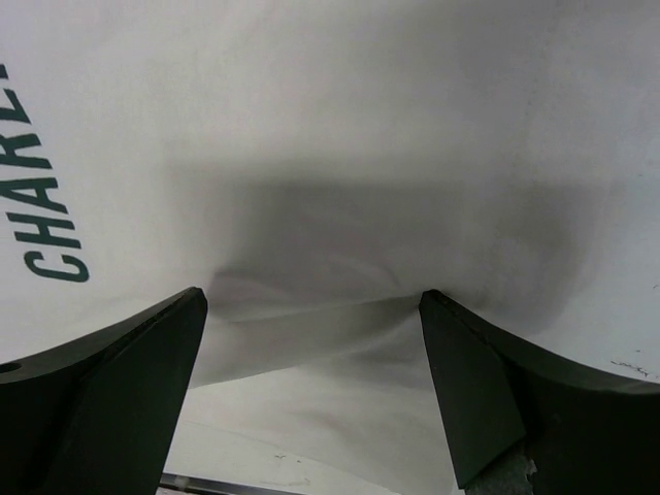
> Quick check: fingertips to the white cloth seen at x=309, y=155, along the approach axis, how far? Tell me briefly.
0.7 inches.
